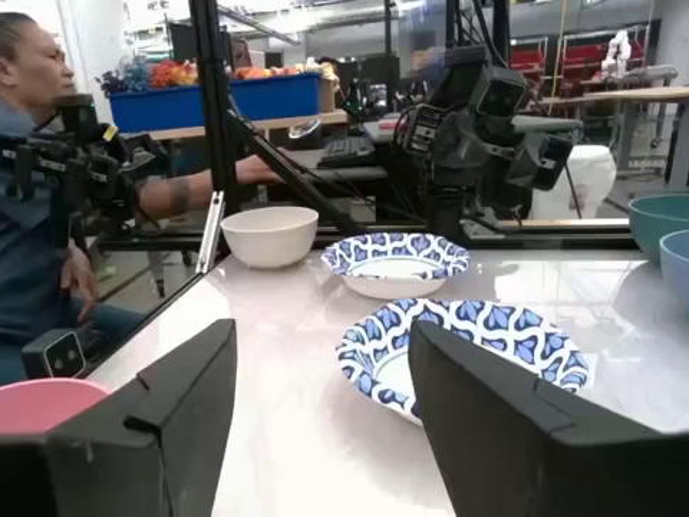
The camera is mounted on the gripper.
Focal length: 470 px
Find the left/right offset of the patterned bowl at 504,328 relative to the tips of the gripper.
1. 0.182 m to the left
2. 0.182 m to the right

2

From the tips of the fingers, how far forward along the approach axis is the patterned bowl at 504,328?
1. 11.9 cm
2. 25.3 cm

2

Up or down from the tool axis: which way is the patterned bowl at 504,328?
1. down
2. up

1

